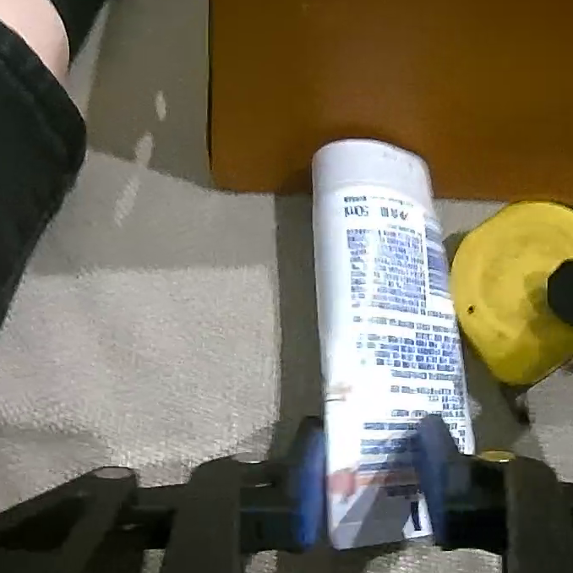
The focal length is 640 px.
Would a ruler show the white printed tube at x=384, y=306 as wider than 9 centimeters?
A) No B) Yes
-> A) No
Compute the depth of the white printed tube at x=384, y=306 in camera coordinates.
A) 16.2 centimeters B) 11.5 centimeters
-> A) 16.2 centimeters
